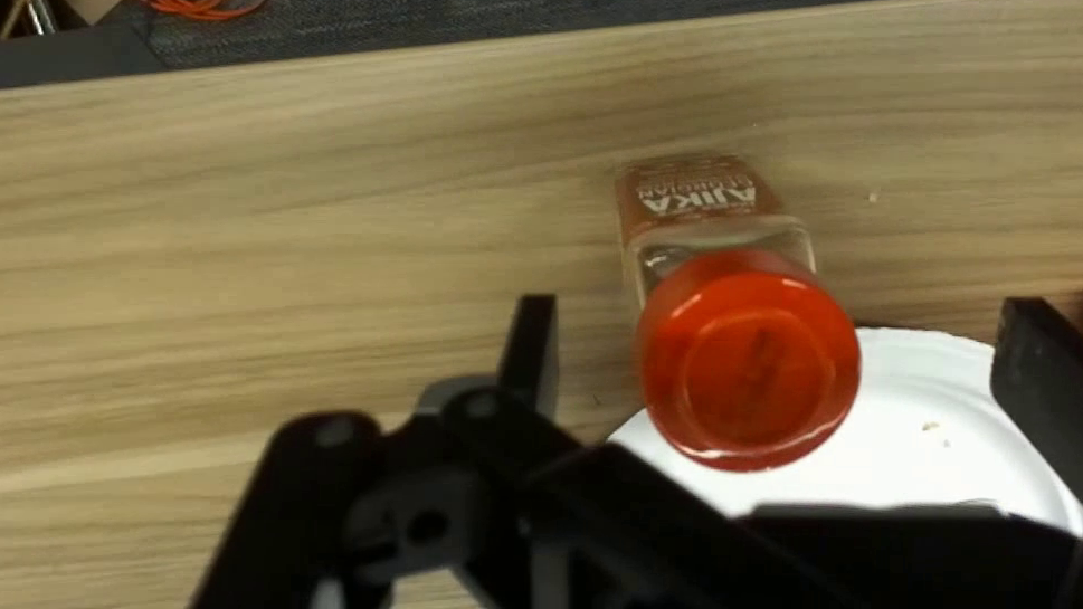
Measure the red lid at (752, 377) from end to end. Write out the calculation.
Real size ≈ 4.4 cm
Opposite edges: (727, 251), (770, 466)
Size in pixels = √((770 − 727)² + (466 − 251)²) = 219 px
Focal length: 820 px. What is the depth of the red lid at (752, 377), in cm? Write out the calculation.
Distance = focal length × real size / size in pixels = 820 × 4.4 / 219 = 16.5 cm
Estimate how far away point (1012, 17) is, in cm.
24.9
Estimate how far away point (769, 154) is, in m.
0.257
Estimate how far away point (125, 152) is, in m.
0.244
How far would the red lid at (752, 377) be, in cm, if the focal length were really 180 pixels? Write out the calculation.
Distance = focal length × real size / size in pixels = 180 × 4.4 / 219 = 3.6 cm
